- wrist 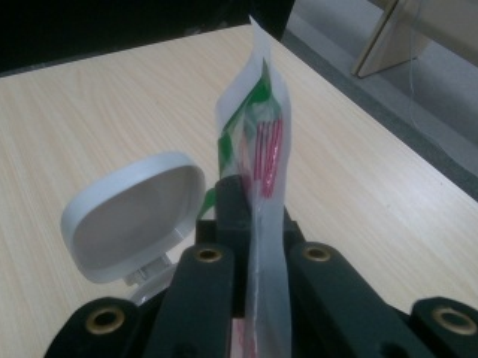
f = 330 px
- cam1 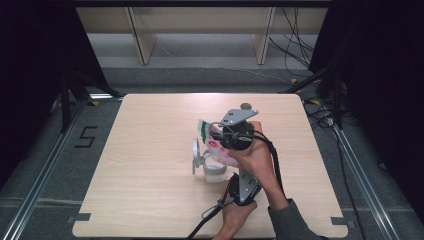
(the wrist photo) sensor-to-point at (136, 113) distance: 16 inches
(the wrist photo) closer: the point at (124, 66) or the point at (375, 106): The point at (124, 66)
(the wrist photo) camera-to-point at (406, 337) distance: 2 inches
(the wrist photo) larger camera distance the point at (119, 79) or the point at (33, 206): The point at (119, 79)
